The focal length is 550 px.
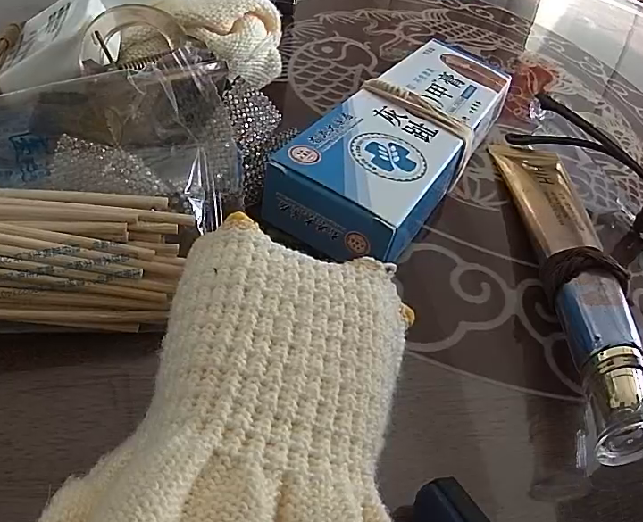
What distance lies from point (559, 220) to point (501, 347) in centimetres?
5.5

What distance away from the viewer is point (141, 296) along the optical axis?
119 mm

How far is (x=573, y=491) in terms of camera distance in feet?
0.411

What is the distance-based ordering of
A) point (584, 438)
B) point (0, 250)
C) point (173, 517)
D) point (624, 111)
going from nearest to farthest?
point (173, 517) → point (0, 250) → point (584, 438) → point (624, 111)

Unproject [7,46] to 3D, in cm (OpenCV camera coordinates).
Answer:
(-9.4, -7.2, 14.5)

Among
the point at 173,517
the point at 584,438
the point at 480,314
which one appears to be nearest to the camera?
the point at 173,517

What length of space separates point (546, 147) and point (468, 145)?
7.8 cm

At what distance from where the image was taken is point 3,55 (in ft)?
0.466

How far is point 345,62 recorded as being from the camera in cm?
24.7

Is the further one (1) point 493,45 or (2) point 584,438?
(1) point 493,45

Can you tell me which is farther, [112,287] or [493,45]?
[493,45]

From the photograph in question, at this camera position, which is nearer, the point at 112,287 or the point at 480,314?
the point at 112,287

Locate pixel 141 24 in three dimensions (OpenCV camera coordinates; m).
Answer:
(-0.051, -0.075, 0.152)

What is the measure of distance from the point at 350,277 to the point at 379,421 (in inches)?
1.17

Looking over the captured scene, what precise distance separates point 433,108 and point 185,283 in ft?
0.379

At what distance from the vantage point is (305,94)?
219mm

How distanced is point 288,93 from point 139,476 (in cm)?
17.6

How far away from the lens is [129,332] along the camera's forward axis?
0.422 feet

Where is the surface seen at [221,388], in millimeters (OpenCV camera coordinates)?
(-16, 21, 87)

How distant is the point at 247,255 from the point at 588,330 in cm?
9.7

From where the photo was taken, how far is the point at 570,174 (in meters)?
0.225

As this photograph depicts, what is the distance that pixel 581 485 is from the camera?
127 mm

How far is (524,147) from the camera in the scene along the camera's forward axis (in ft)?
0.730
